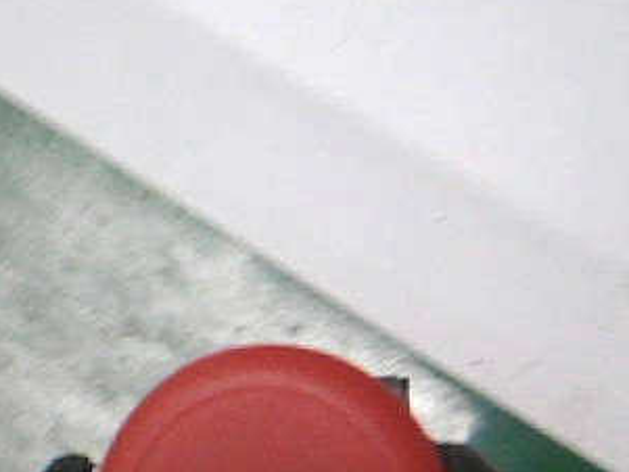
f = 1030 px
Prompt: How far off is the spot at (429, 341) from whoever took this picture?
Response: It's 11.9 in away.

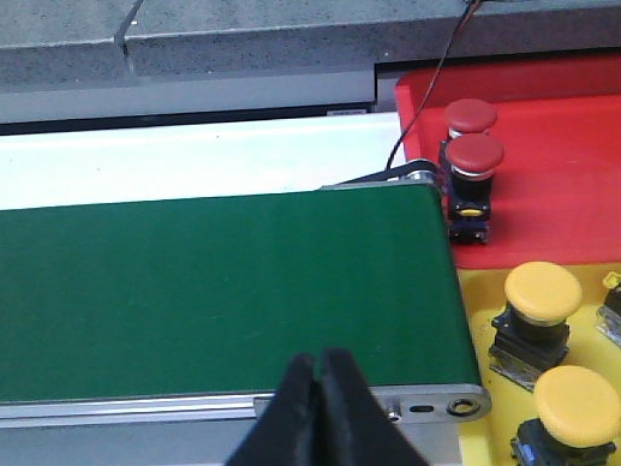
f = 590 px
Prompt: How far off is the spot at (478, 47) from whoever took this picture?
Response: It's 20.3 in away.

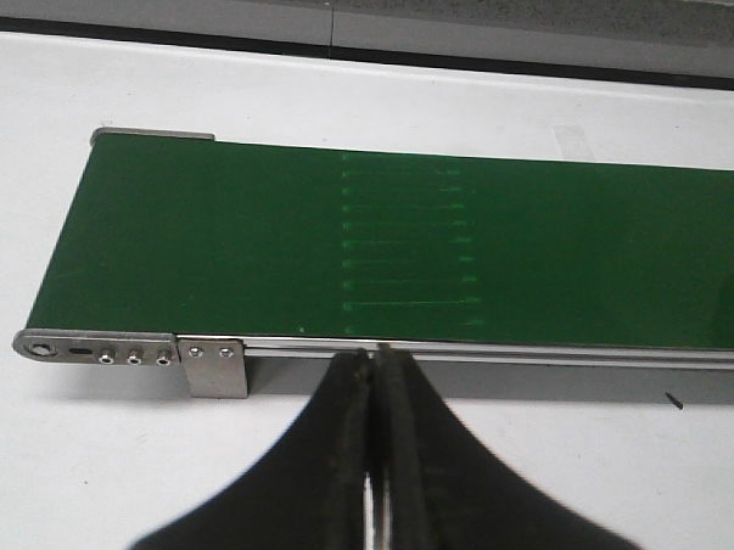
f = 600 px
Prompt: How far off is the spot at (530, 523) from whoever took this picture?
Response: It's 2.5 in away.

